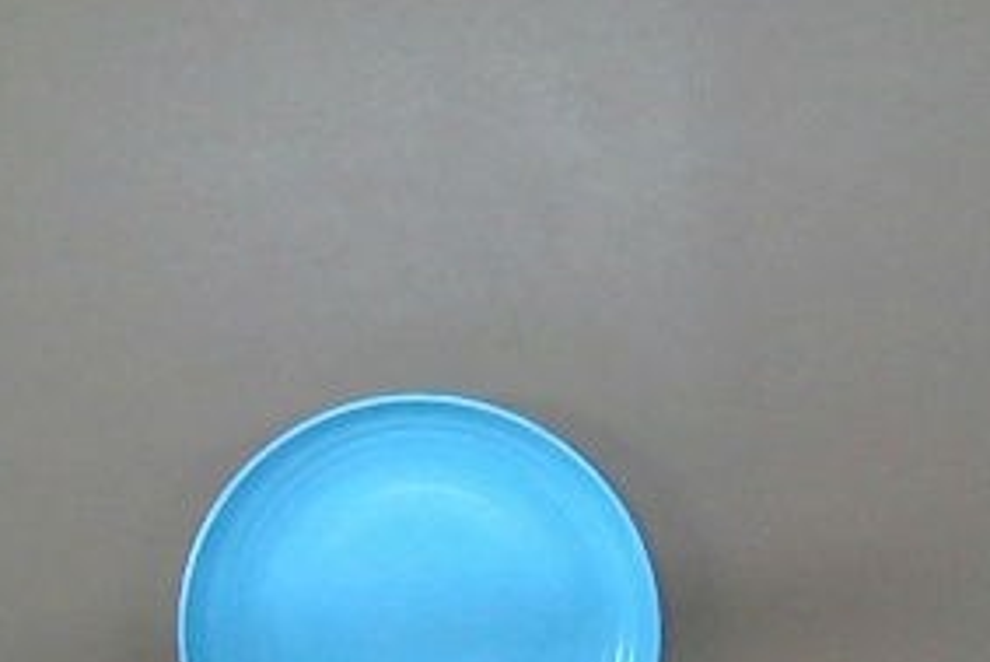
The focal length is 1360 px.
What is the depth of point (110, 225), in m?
0.57
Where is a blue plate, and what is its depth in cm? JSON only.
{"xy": [418, 586], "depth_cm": 57.2}
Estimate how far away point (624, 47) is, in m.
0.56
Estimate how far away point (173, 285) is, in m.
0.57
